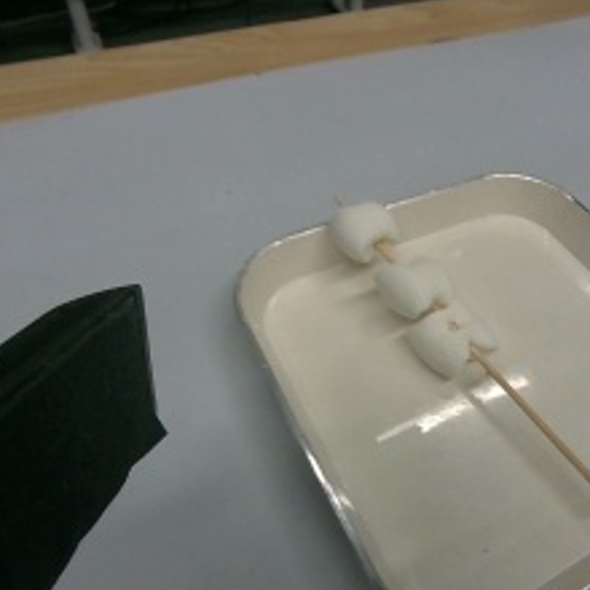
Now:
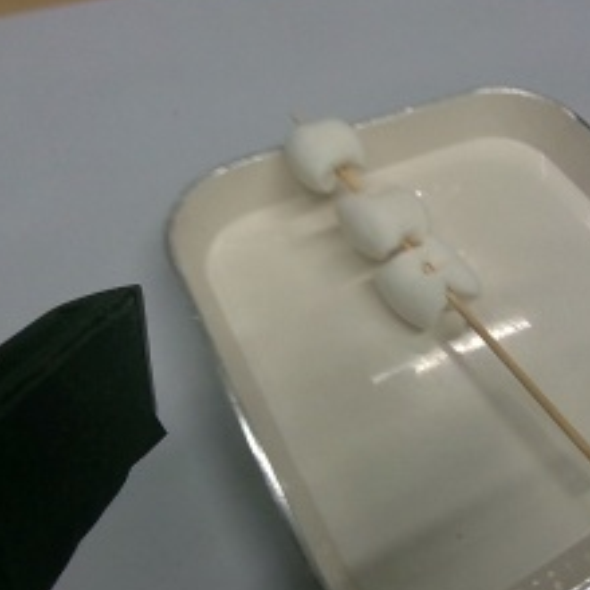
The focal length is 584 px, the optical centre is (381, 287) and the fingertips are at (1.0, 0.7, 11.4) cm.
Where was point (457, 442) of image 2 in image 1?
[481, 472]
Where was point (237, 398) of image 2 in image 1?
[301, 433]
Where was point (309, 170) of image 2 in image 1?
[352, 243]
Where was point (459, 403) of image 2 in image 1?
[481, 440]
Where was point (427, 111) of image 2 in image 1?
[447, 193]
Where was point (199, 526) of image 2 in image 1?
[268, 541]
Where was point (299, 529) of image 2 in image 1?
[357, 538]
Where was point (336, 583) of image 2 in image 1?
[389, 583]
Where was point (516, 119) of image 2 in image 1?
[522, 200]
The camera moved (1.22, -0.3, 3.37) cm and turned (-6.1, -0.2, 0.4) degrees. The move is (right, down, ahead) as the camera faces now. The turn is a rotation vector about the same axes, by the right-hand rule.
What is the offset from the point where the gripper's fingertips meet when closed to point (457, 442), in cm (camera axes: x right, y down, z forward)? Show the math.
Match in image 1: (481, 472)
Lens distortion: small
Corrected for the turn = (481, 472) rotated by (6.1, 0.2, -0.4) degrees = (481, 405)
Disparity in y = 405 - 442 = -37 px
Pixels from centre = 405 - 287 = 118 px
Depth = (focal length · move down - pixels from centre · move ahead) / disparity = (584 · (-0.3) - 118 · 3.37) / (-37) = (-175.2 - 397.66) / (-37) = -572.86 / (-37) = 15.5 cm
Right of the camera = (x - centre x) · depth / focal length = (457 - 381) · 15.5 / 584 = 2.0 cm
Down from the camera = (y - centre y) · depth / focal length = (442 - 287) · 15.5 / 584 = 4.1 cm
Offset = (right, down, depth) - fingertips = (2.0, 4.1, 15.5) - (1.0, 0.7, 11.4) = (1.0, 3.4, 4.1) cm
Would the fingertips close on that exact spot? no
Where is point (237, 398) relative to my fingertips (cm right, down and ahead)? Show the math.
Match in image 1: (301, 433)
Lens distortion: small
Corrected for the turn = (301, 433) rotated by (6.1, 0.2, -0.4) degrees = (305, 369)
Disparity in x = 305 - 237 = 68 px
Pixels from centre = 305 - 381 = -76 px
Depth = (focal length · move right - pixels from centre · move ahead) / disparity = (584 · 1.22 - (-76) · 3.37) / 68 = (712.48 - (-256.12)) / 68 = 968.6 / 68 = 14.2 cm
Right of the camera = (x - centre x) · depth / focal length = (237 - 381) · 14.2 / 584 = -3.5 cm
Down from the camera = (y - centre y) · depth / focal length = (398 - 287) · 14.2 / 584 = 2.7 cm
Offset = (right, down, depth) - fingertips = (-3.5, 2.7, 14.2) - (1.0, 0.7, 11.4) = (-4.5, 2.0, 2.8) cm
Would the fingertips close on that exact spot? no
